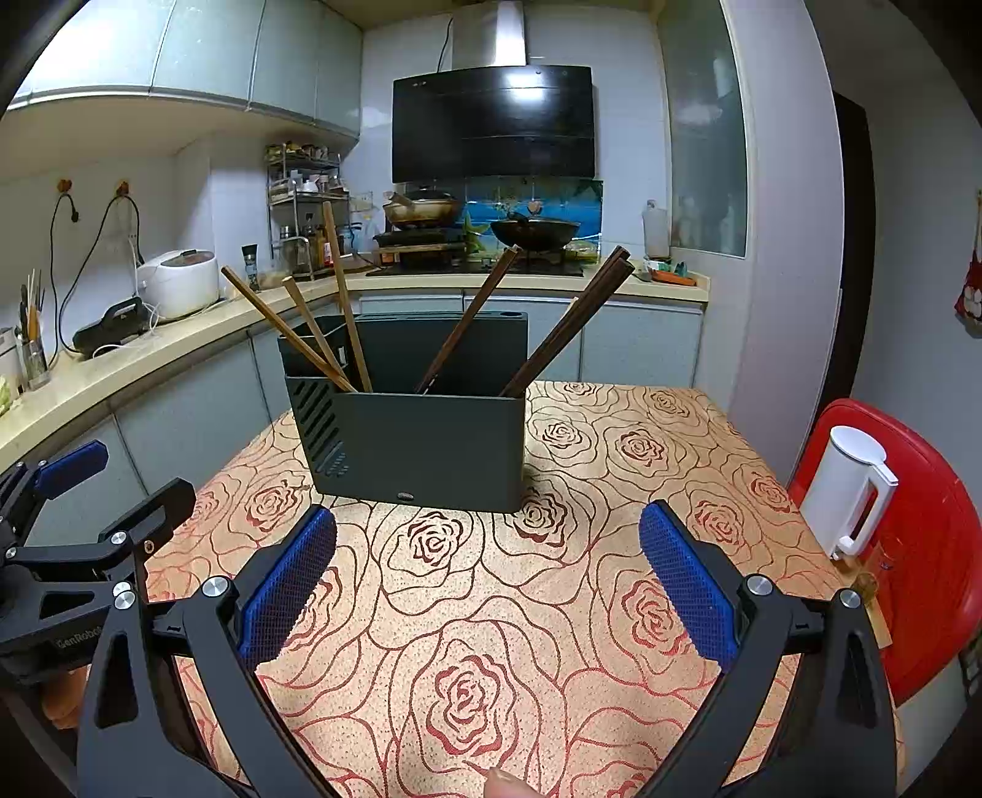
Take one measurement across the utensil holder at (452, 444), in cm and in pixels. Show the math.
Real span ≈ 17.1 cm
Edge pixels: (403, 313), (403, 503)
Span in pixels = 503 - 313 = 190 px
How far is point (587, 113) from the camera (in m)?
1.13
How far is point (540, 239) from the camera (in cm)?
117.4
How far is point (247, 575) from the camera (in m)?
0.07
